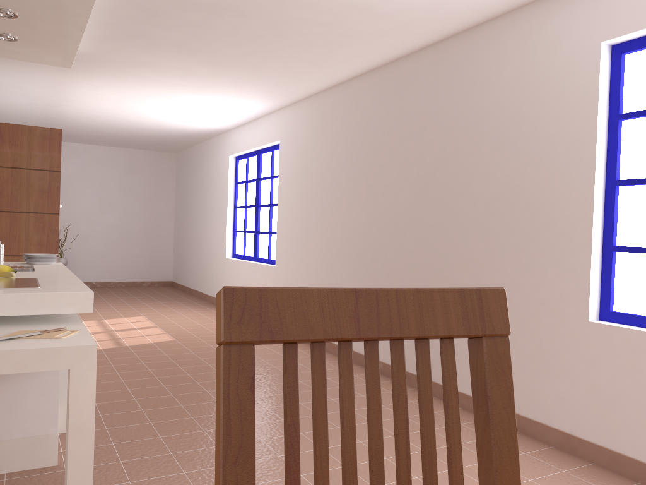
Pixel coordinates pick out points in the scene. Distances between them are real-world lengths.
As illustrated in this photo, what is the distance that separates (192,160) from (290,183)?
13.1ft

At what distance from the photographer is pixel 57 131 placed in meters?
5.25

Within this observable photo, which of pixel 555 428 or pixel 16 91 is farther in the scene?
pixel 16 91

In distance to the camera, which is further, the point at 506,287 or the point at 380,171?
the point at 380,171

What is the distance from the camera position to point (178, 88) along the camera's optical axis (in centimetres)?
559

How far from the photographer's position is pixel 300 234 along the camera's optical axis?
583 centimetres

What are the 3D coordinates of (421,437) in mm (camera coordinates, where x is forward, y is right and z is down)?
(611, 108, 213)

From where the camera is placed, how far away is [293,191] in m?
6.02

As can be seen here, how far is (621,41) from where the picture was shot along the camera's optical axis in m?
2.84

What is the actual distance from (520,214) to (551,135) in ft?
1.57

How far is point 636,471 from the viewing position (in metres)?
2.64

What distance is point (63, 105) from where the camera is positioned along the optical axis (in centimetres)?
657

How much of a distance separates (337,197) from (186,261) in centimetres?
520

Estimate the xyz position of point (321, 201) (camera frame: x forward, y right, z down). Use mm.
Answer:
(5455, -15, -397)

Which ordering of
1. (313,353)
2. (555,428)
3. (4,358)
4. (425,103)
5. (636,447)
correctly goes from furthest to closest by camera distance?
1. (425,103)
2. (555,428)
3. (636,447)
4. (4,358)
5. (313,353)

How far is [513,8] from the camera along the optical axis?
3.35 m

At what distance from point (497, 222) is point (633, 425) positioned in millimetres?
1329

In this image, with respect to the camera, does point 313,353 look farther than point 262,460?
No

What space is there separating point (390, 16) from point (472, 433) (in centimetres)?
258

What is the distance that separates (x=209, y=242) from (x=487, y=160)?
5784mm

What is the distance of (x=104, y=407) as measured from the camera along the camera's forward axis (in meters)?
3.42

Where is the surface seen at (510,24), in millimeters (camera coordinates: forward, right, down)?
(3397, 1140, -1324)

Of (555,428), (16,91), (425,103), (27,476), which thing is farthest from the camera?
(16,91)
